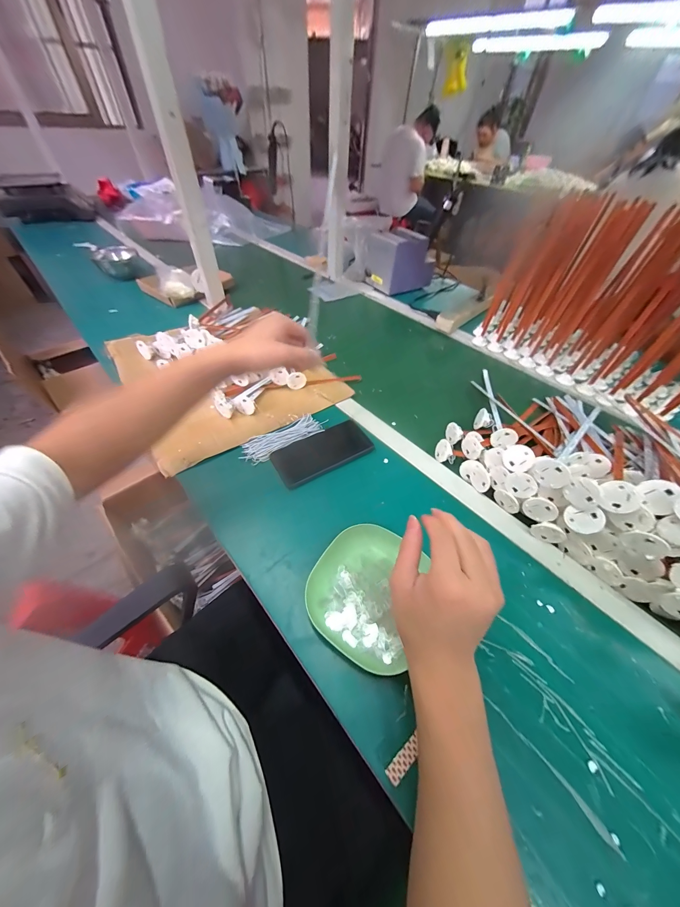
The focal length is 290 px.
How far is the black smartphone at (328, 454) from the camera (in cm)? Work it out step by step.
Opposite edges: (277, 473), (364, 432)
Physical span across the view ≈ 16.2 cm
Apparent span = √((364 - 277)² + (473 - 432)²) = 96 px
Depth = focal length × physical span / apparent span = 290 × 16.2 / 96 = 48.9 cm
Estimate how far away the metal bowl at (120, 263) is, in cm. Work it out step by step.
Opposite edges: (92, 260), (141, 260)
Physical span across the view ≈ 15.2 cm
Apparent span = 141 - 92 = 49 px
Depth = focal length × physical span / apparent span = 290 × 15.2 / 49 = 90.0 cm
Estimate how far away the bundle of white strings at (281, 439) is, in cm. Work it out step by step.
Opposite edges: (240, 459), (316, 420)
Physical span across the view ≈ 14.9 cm
Apparent span = √((316 - 240)² + (459 - 420)²) = 85 px
Depth = focal length × physical span / apparent span = 290 × 14.9 / 85 = 50.8 cm
